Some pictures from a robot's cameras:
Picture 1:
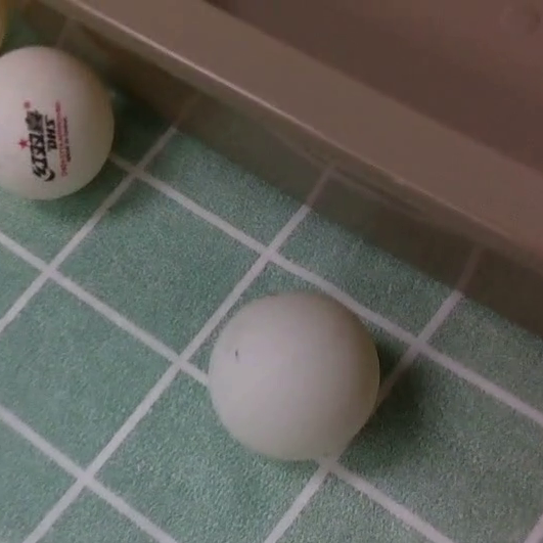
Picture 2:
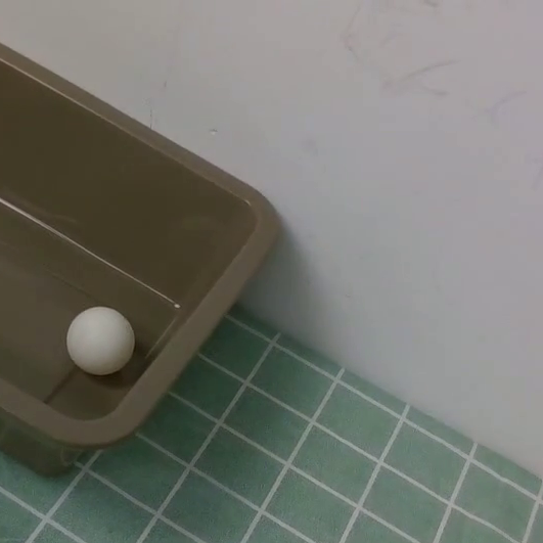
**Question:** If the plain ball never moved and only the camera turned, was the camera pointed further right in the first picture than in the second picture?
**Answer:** no

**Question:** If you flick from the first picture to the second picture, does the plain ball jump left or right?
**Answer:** left

